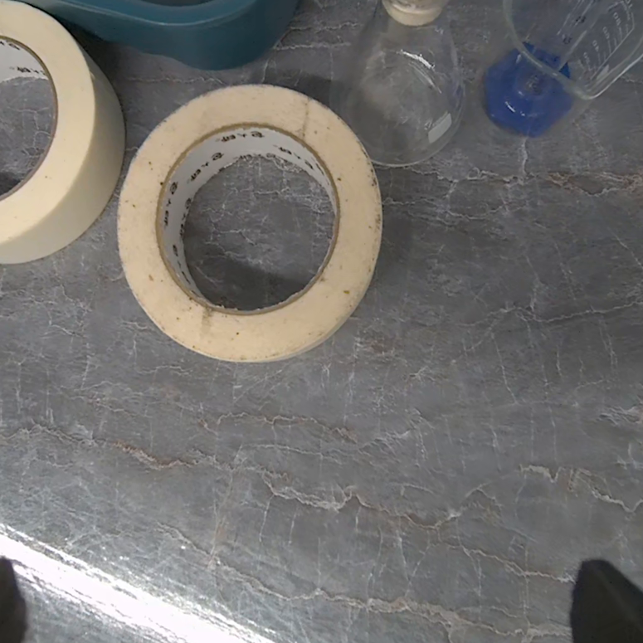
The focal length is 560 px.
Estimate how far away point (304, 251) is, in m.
0.28
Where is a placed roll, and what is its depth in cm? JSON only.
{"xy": [242, 120], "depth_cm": 25.4}
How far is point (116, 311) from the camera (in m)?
0.28
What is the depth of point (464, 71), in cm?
28.6
